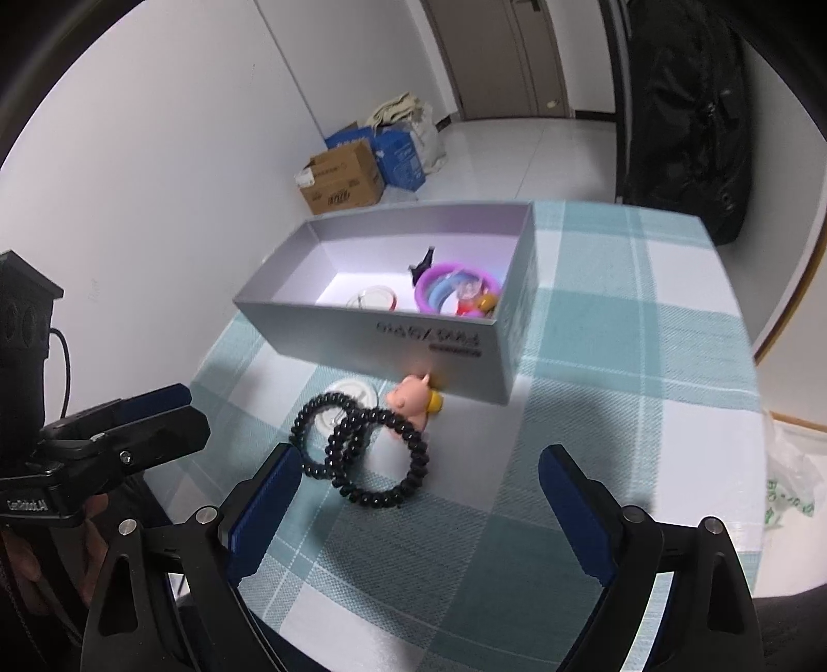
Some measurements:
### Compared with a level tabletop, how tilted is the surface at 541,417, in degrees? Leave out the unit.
0

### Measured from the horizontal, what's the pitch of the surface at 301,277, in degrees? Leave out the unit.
89

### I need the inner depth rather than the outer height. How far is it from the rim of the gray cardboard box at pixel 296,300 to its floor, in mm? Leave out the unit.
60

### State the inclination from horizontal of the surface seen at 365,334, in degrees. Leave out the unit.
90

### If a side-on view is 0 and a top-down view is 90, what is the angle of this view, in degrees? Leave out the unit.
46

